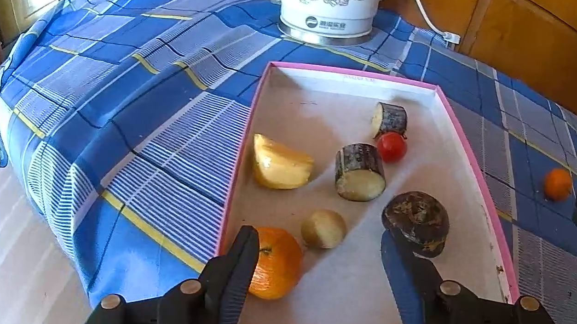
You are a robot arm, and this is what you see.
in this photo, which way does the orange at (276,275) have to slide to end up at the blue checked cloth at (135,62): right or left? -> Left.
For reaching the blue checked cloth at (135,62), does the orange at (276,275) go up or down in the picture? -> Up.
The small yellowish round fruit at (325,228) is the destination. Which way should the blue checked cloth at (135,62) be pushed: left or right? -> Right.
